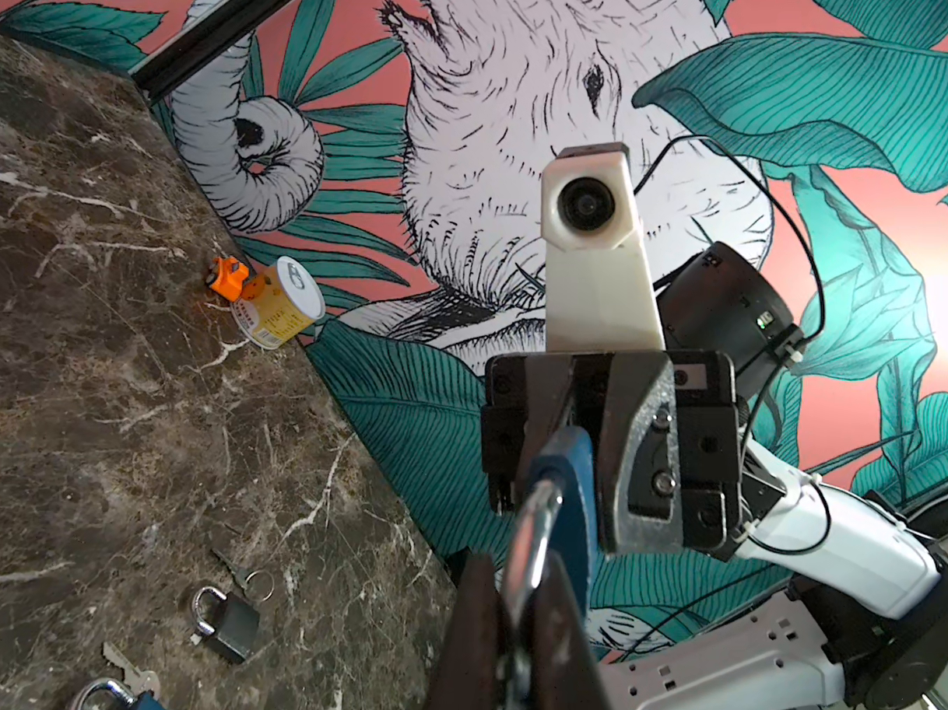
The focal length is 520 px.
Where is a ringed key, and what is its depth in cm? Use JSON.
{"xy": [250, 575], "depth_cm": 39.0}
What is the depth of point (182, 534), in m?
0.363
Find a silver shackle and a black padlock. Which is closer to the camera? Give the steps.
Silver shackle: at (536, 534), depth ~ 9.1 cm
Black padlock: at (225, 624), depth ~ 34.2 cm
Compare the depths: 9.1 < 34.2
Closer to the camera: silver shackle
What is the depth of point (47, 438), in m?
0.316
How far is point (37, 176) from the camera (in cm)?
41.7
